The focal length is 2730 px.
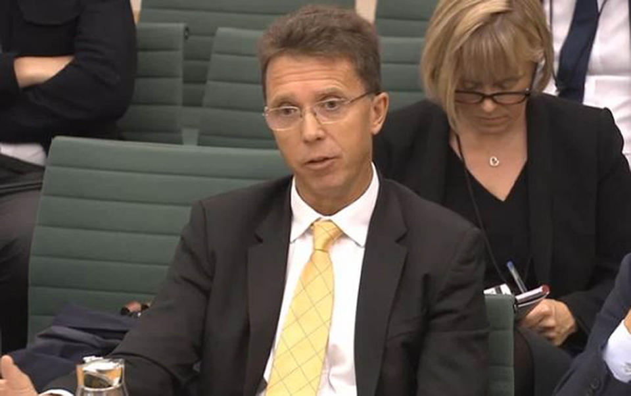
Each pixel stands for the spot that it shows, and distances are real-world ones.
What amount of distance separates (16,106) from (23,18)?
0.88 ft

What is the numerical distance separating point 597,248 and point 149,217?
1097 millimetres

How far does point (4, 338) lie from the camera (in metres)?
7.62

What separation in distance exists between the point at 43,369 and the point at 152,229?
1109mm

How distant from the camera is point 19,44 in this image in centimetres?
831

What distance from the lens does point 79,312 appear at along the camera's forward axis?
5.95 m

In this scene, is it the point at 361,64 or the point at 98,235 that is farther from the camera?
the point at 98,235

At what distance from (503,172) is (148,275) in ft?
3.01

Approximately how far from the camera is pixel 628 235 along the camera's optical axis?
6.30 meters

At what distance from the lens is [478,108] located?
245 inches

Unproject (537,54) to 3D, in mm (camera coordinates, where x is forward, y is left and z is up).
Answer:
(6105, -497, 321)

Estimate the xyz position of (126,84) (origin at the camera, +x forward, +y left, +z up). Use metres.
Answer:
(8.34, 0.58, 0.35)

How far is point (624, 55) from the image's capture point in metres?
7.75

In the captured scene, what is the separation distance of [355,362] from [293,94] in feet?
1.64

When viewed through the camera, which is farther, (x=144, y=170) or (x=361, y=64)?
(x=144, y=170)

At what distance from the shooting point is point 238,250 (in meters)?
5.16

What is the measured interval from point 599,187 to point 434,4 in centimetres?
336

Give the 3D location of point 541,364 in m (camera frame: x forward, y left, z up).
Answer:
(5.84, -0.48, -0.35)

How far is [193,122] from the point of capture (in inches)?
396

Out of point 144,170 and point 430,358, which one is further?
point 144,170

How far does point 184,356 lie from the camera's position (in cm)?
495
